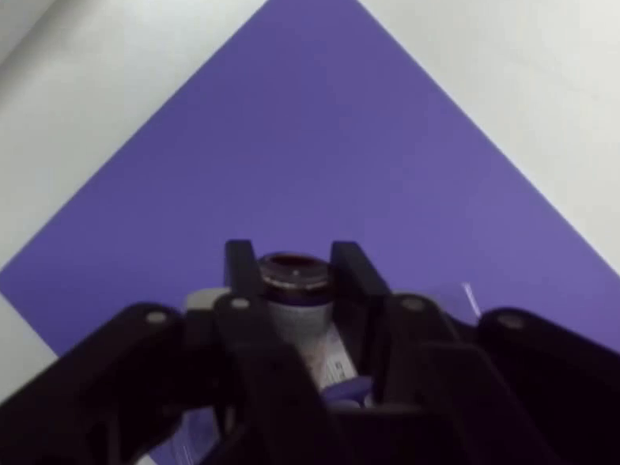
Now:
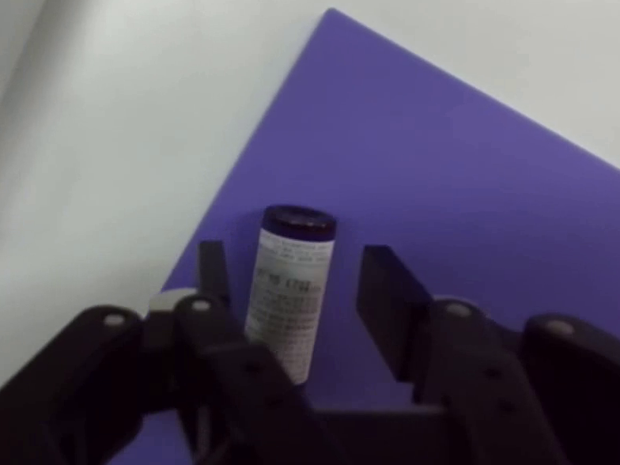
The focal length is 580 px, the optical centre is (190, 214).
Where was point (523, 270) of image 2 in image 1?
[383, 155]
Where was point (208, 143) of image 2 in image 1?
[216, 21]
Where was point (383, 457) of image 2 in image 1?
on the gripper
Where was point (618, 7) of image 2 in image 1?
[480, 7]
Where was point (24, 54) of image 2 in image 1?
out of view
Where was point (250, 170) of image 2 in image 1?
[236, 45]
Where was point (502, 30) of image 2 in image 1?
[410, 1]
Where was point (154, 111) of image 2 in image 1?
out of view
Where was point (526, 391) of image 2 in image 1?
on the gripper
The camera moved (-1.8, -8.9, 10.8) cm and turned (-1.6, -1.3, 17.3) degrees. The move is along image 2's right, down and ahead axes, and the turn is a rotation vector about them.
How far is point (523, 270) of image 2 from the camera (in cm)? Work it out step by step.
Match in image 1: (383, 155)
Lens distortion: small
With the camera's turn undone = (383, 155) rotated by (1.6, 1.3, -17.3) degrees = (369, 81)
Shift in y = 81 - 270 = -189 px
Pixels from centre = 81 - 214 = -133 px
Depth = (focal length · move down - pixels from centre · move ahead) / shift = (580 · (-8.9) - (-133) · 10.8) / (-189) = (-5162 - (-1436.4)) / (-189) = -3725.6 / (-189) = 19.7 cm
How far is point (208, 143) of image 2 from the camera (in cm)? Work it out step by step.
Match in image 1: (216, 21)
Lens distortion: small
With the camera's turn undone = (216, 21) rotated by (1.6, 1.3, -17.3) degrees = (168, 2)
Shift in y = 2 - 143 = -141 px
Pixels from centre = 2 - 214 = -212 px
Depth = (focal length · move down - pixels from centre · move ahead) / shift = (580 · (-8.9) - (-212) · 10.8) / (-141) = (-5162 - (-2289.6)) / (-141) = -2872.4 / (-141) = 20.4 cm
